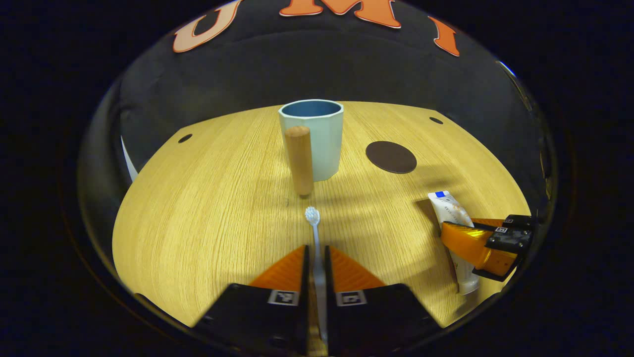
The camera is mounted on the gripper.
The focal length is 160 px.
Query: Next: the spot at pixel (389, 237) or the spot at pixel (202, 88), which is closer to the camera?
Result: The spot at pixel (389, 237)
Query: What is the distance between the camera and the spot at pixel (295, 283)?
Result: Around 8.1 cm
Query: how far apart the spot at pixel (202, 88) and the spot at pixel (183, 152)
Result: Around 26.7 cm
